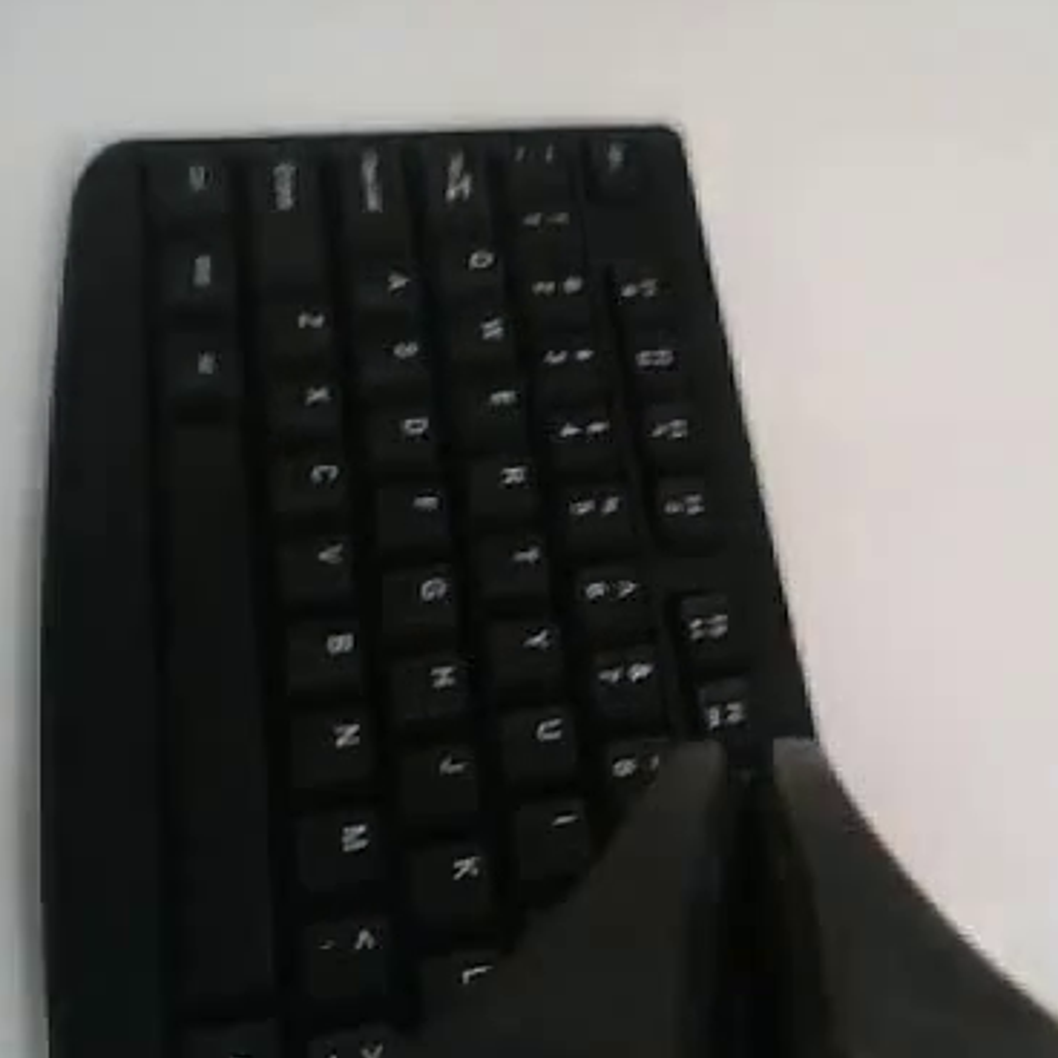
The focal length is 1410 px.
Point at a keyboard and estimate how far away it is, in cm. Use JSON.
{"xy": [412, 544], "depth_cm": 28.9}
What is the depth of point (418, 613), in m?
0.283
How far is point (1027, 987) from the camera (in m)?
0.297
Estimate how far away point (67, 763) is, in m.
0.265
